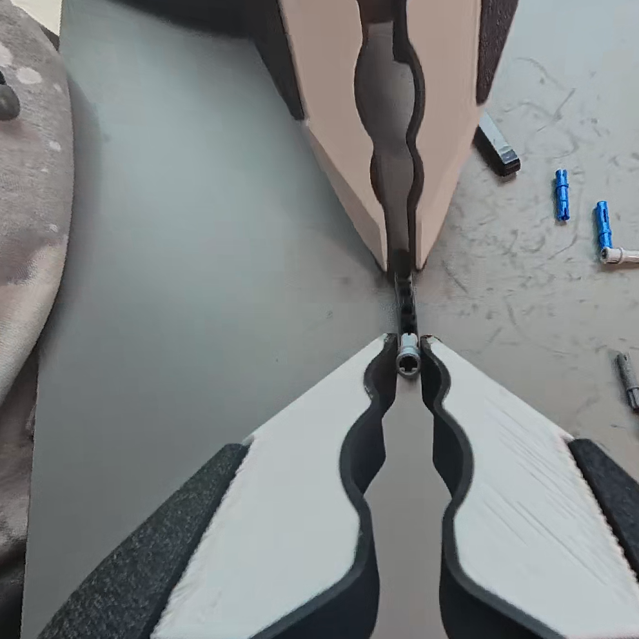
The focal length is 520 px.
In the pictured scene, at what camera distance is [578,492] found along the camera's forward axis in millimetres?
75

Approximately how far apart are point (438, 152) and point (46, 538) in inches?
7.79

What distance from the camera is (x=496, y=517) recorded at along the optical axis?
7.3cm

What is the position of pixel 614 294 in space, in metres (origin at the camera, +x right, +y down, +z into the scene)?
(0.130, -0.011, 0.213)

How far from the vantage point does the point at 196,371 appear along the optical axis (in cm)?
21.8

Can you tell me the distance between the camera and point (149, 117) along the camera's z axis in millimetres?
271

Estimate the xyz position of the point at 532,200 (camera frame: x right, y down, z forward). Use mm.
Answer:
(99, -54, 235)

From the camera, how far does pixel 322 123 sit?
0.194 metres

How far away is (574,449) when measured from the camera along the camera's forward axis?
0.085 metres

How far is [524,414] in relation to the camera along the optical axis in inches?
3.75

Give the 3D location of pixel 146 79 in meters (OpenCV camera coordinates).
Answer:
(-0.076, -0.108, 0.280)

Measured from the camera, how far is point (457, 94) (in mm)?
186

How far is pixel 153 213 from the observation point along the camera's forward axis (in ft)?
0.820
